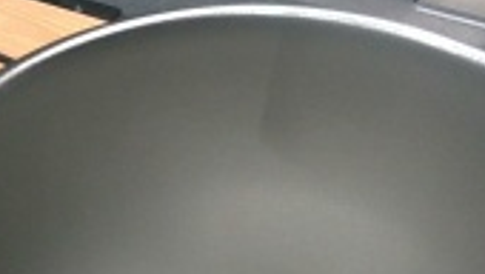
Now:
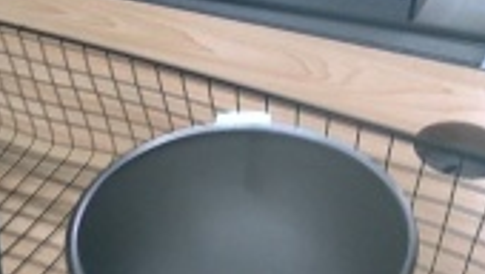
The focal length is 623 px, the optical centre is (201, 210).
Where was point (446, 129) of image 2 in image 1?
hidden
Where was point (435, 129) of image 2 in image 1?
hidden
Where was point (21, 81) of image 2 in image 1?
hidden
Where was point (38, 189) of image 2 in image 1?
out of view
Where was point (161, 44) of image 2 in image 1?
hidden
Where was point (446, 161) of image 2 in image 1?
hidden
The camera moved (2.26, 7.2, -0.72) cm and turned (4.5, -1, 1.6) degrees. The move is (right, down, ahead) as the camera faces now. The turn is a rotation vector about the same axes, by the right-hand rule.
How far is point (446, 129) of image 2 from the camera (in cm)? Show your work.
Same point in image 1: hidden, so can't triangulate
Depth ≈ 34.7 cm
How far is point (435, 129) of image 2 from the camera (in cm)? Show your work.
Same point in image 1: hidden, so can't triangulate
Depth ≈ 34.8 cm
